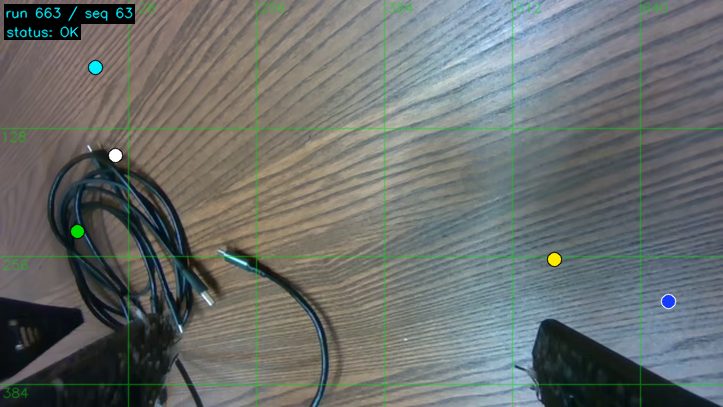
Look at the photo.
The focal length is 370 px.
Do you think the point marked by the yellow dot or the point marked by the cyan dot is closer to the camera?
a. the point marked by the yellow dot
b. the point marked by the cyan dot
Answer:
a.
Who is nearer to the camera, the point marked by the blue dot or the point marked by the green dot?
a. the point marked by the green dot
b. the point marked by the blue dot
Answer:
b.
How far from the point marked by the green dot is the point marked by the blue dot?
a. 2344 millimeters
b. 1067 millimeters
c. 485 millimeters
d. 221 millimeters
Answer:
c.
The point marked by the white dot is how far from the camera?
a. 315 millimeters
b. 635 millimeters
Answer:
a.
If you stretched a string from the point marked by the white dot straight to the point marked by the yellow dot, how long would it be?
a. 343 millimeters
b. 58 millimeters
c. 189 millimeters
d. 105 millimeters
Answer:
a.
